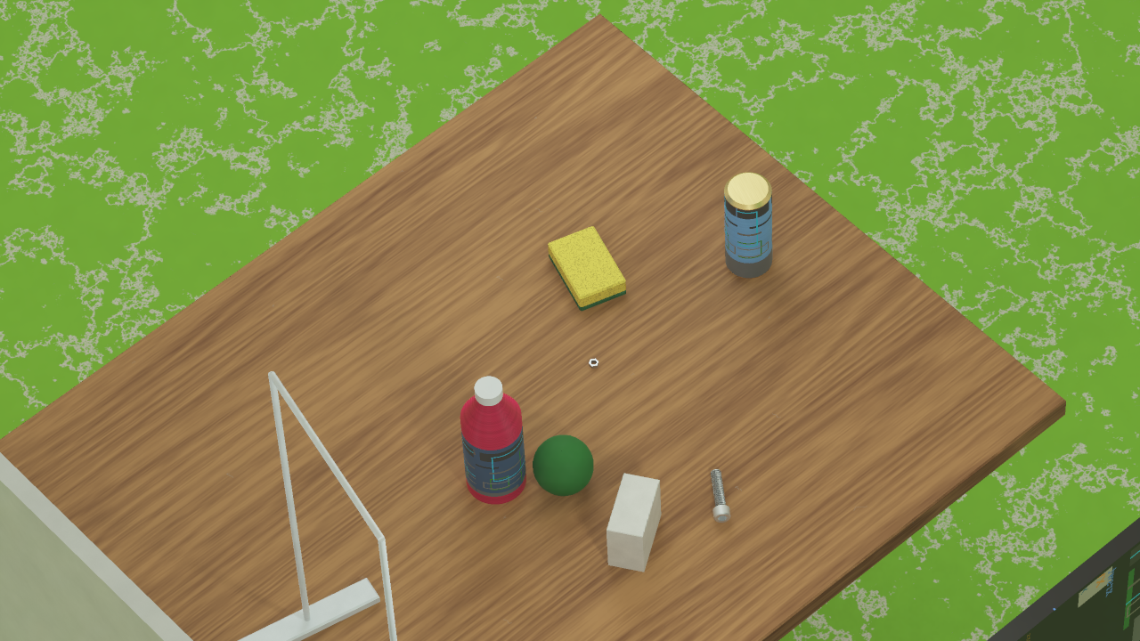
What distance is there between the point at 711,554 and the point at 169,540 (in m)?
0.59

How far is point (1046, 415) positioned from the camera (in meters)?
5.37

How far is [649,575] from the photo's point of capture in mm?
5265

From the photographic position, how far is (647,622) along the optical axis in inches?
205.86

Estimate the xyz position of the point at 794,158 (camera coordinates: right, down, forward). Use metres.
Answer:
(0.300, -0.216, 6.523)

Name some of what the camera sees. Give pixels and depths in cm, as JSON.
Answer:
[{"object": "can", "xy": [748, 225], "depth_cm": 541.5}, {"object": "ball", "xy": [563, 465], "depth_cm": 528.1}]

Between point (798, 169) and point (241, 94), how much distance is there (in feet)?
2.51

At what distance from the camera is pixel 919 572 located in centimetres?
612.3

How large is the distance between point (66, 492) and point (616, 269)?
2.179 feet

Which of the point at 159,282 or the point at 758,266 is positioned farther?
the point at 159,282

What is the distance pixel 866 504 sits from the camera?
5.31 m

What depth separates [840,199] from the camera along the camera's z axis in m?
6.48

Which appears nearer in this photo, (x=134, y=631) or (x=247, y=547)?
(x=134, y=631)

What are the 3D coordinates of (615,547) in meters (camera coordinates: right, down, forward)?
(0.049, 0.243, 5.241)

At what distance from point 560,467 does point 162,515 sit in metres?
0.44

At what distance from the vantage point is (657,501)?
5.27 metres

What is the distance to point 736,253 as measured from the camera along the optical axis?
17.917ft

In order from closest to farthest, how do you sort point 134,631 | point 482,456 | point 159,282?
point 134,631
point 482,456
point 159,282
